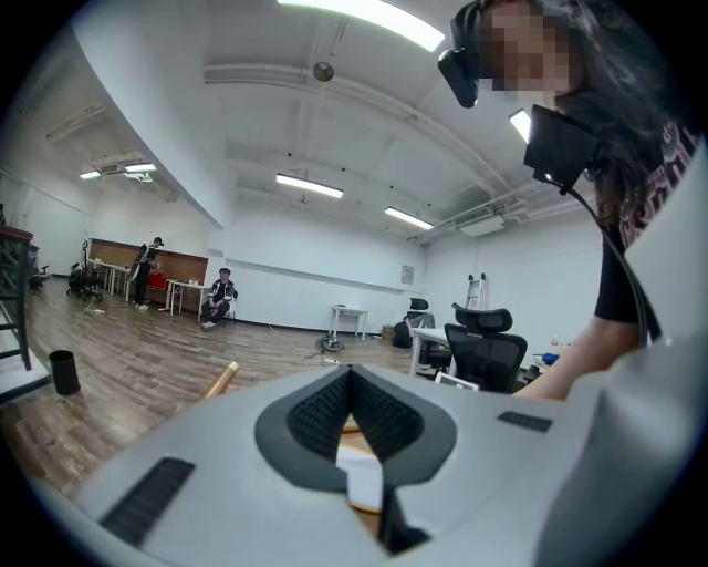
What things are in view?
A gripper, office chairs, white tables, a ladder, a black bin, ceiling lights and a few people are in view.
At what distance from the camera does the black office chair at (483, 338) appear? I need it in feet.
2.4 ft from the camera.
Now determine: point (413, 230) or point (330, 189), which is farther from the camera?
Point (413, 230).
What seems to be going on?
A person at the right seems to be using or setting up a gripper device in a large room, but the exact task isn't clear.
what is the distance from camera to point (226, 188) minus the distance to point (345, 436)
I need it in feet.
Just about 8.0 ft.
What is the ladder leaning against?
The white wall
